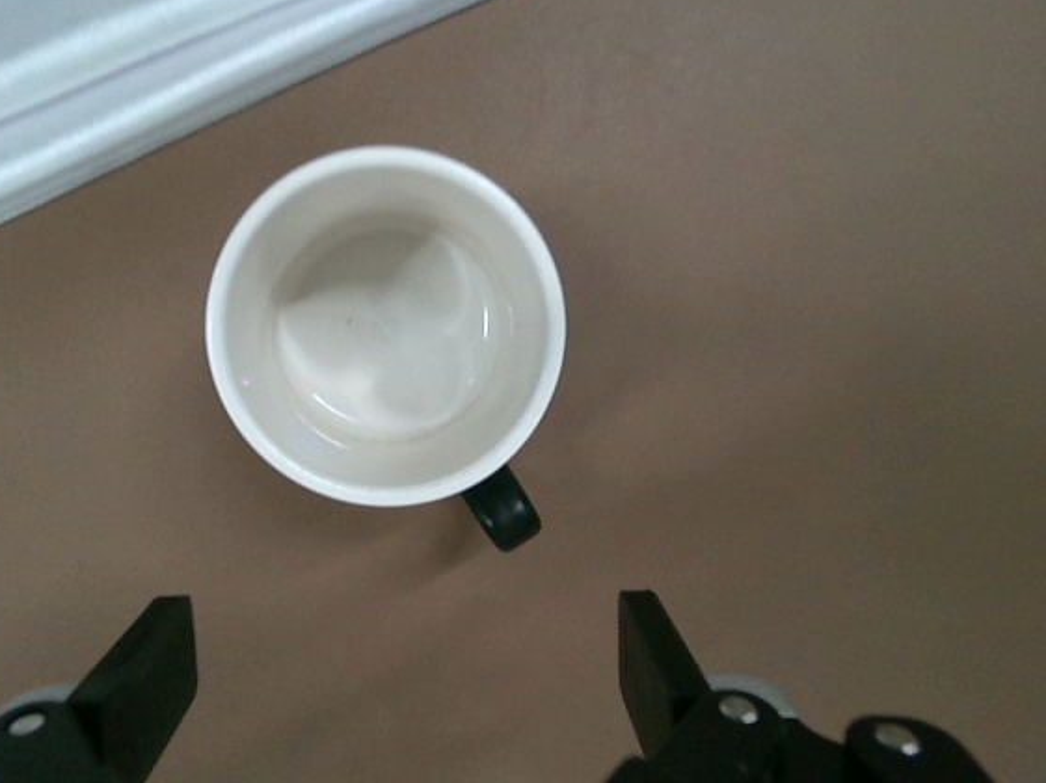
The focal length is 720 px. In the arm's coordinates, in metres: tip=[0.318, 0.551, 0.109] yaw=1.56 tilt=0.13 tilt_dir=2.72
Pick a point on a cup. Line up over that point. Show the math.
Cup: at (386, 309)
Where the gripper would land: (408, 498)
Error right in the picture ≈ -0.008 m
Error up in the picture ≈ 0.071 m
Picture right, in the arm's axes = (cos(yaw), sin(yaw)) = (cos(1.56), sin(1.56)) = (0.011, 1.000)
Picture up, in the arm's axes = (-sin(yaw), cos(yaw)) = (-1.000, 0.011)
Move = error right × picture right + error up × picture up = -0.008 × (0.011, 1.000) + 0.071 × (-1.000, 0.011) = (-0.071, -0.007) m
Target = tip + move = (0.318, 0.551) + (-0.071, -0.007) = (0.247, 0.544) m
Length of the move = √((-0.071)² + (-0.007)²) = 0.071 m
Lined up before moving (within 0.02 m)? 0.071 ≥ 0.02, so no
